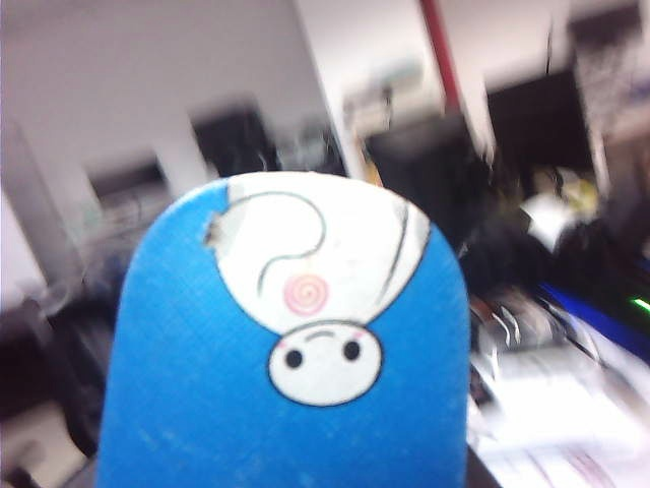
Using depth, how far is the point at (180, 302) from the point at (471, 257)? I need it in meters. 0.301 meters
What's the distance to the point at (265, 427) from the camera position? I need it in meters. 0.073 meters
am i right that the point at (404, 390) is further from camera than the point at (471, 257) no
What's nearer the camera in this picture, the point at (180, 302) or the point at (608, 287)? the point at (180, 302)
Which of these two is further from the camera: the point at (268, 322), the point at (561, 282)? the point at (561, 282)
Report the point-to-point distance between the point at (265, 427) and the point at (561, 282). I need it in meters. 0.322 meters
